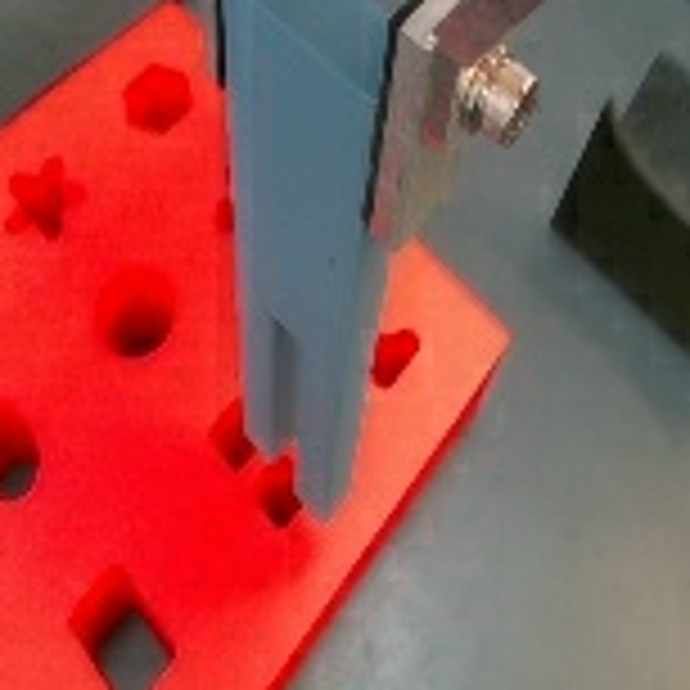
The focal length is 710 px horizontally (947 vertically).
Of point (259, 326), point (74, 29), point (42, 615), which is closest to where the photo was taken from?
point (259, 326)

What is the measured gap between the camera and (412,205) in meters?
0.127

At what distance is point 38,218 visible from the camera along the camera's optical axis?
33.5cm

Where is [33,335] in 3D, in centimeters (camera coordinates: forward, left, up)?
(29.1, 13.3, 0.3)

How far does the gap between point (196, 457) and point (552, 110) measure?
0.958ft

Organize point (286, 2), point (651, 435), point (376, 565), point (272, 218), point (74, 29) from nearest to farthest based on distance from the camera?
1. point (286, 2)
2. point (272, 218)
3. point (376, 565)
4. point (651, 435)
5. point (74, 29)

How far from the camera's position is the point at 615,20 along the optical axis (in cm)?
49.1

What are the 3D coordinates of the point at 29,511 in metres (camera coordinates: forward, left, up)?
(0.264, 0.121, -0.048)

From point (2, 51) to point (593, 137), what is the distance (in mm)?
325

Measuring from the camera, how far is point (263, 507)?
30.3 centimetres

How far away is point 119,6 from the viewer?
0.420 metres

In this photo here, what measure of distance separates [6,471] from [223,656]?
0.428ft

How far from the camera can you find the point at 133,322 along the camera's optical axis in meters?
0.334

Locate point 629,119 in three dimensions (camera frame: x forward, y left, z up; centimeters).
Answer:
(43.9, -17.2, 10.4)

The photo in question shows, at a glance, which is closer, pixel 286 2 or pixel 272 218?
pixel 286 2

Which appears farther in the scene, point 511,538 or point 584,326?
point 584,326

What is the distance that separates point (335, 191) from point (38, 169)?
238 mm

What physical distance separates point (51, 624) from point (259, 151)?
0.561 ft

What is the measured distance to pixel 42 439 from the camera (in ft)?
0.904

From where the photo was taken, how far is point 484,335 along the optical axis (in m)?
0.320

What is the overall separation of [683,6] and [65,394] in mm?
460

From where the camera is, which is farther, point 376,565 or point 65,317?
point 376,565

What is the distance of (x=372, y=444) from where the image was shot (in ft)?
0.965
